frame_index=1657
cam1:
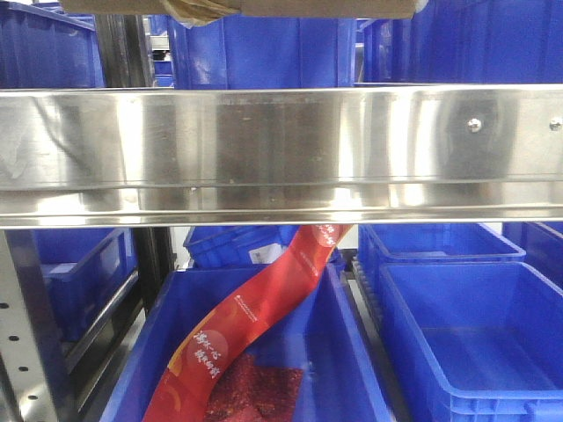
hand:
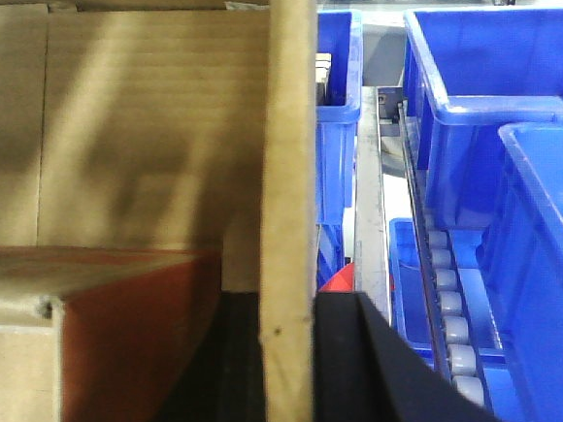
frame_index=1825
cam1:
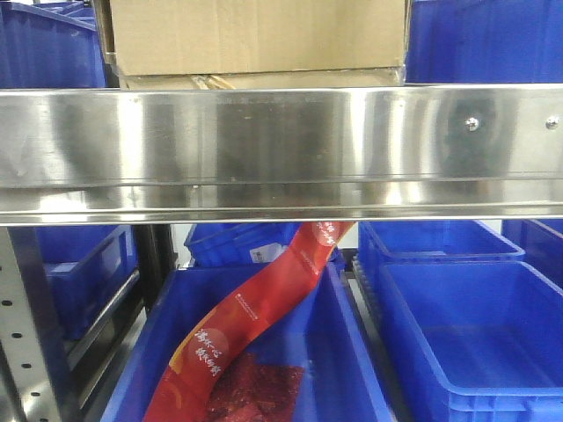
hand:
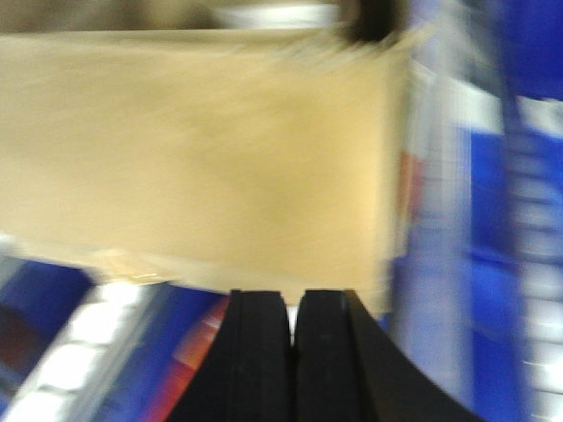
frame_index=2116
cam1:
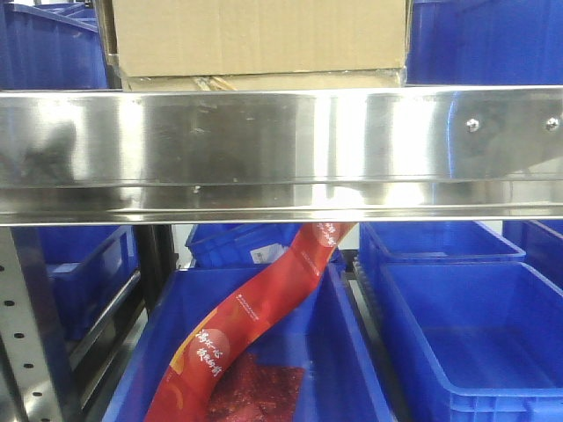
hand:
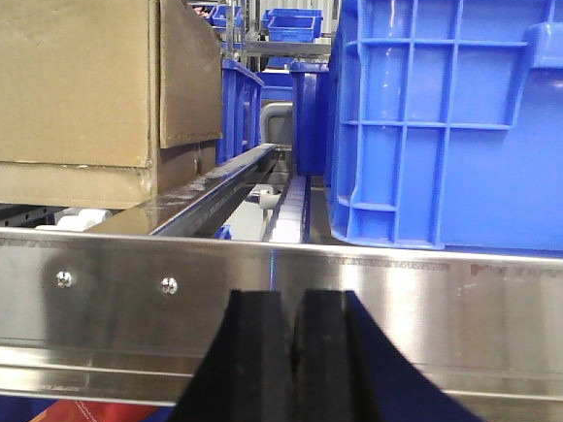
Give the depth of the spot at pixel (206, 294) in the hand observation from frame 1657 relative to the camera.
about 23.4 cm
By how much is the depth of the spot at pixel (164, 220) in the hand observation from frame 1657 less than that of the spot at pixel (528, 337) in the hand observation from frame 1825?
7.2 cm
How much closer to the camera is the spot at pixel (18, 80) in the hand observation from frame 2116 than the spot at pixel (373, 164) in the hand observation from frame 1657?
30.4 cm
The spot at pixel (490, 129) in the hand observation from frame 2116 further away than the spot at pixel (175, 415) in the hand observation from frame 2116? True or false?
true
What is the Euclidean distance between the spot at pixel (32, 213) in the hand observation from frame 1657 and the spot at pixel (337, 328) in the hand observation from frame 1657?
about 24.0 cm
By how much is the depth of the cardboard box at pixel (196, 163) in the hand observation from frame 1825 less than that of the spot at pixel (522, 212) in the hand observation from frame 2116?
4.6 cm
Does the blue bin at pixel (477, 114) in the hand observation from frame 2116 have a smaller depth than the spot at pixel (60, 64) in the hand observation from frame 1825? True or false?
false
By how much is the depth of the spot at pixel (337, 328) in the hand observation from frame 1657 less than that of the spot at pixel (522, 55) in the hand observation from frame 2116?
18.3 cm
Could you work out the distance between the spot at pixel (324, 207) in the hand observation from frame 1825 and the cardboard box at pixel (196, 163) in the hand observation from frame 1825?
about 7.3 cm
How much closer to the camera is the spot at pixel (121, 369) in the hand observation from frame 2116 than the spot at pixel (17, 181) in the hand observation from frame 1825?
4.2 cm
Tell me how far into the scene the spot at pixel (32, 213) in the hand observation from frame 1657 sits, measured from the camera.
about 27.9 cm
